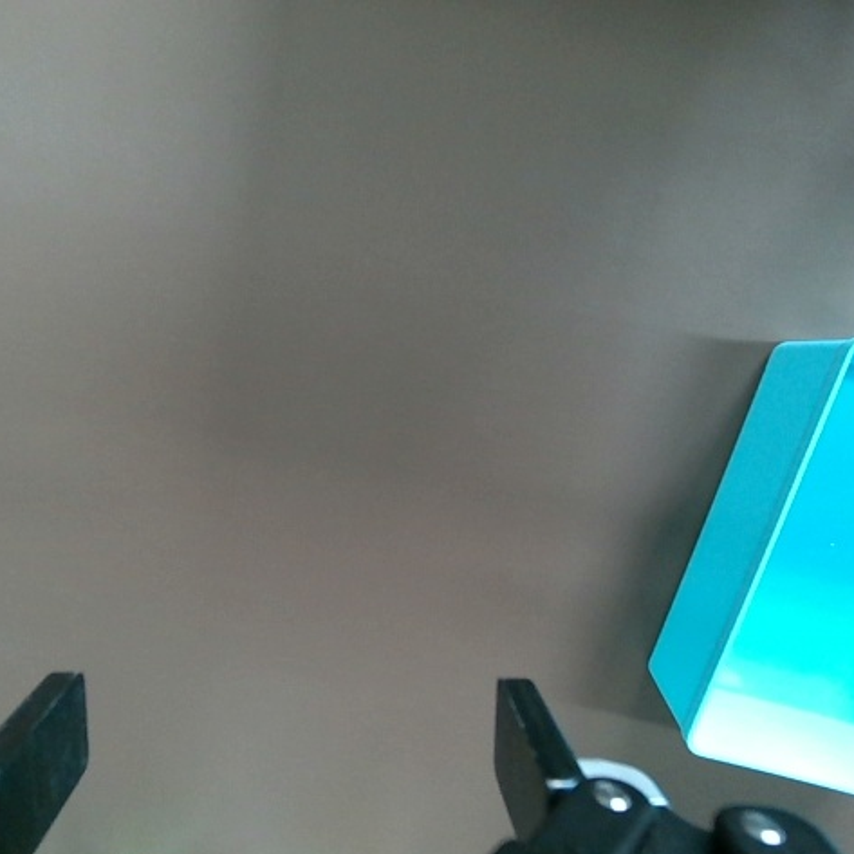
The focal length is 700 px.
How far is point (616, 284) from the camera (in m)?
0.536
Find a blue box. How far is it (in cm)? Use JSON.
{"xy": [782, 667], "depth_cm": 60.8}
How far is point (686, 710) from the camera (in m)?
0.524
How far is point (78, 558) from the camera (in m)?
0.593
